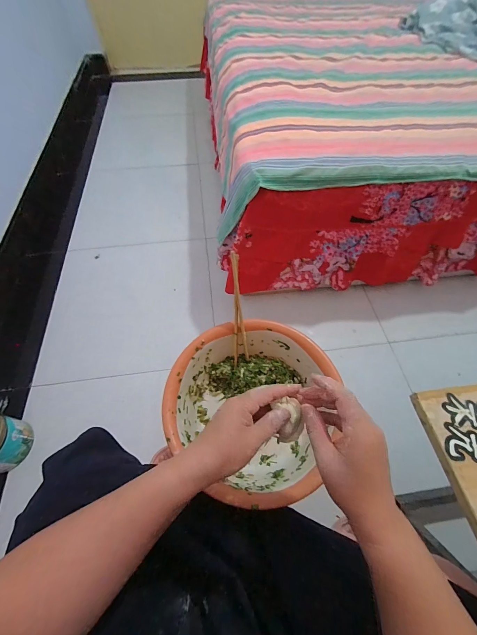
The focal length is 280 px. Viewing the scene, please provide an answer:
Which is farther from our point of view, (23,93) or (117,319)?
(23,93)

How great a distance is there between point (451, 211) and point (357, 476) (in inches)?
33.96

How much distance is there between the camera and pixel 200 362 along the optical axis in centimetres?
51.0

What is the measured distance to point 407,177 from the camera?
2.287ft

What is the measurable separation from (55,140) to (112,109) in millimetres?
409

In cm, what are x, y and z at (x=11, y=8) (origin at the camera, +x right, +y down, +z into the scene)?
(-103.8, -141.5, 125.9)

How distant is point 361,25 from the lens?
48.05 inches

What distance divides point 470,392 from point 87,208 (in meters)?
1.464

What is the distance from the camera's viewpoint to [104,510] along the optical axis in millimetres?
249

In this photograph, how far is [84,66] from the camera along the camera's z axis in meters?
1.841

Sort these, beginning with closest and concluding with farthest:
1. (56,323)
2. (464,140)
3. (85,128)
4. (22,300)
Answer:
(464,140) → (56,323) → (22,300) → (85,128)

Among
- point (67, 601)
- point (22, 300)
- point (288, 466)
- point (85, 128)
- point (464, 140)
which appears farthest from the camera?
point (85, 128)

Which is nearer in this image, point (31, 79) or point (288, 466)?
point (288, 466)

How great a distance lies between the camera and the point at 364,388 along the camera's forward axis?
837mm

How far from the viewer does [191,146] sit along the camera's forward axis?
1.549 metres

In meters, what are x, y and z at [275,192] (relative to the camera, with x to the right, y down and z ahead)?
(0.092, -0.307, 0.675)

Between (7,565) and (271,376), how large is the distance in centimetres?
41.2

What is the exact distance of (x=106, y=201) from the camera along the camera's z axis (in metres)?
1.296

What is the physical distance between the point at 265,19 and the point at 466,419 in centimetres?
175.6

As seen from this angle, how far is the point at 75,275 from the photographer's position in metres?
1.063

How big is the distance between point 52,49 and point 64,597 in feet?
7.706

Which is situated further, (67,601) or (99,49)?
(99,49)

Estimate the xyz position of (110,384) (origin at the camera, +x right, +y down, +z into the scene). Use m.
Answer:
(-0.403, 0.212, 0.866)
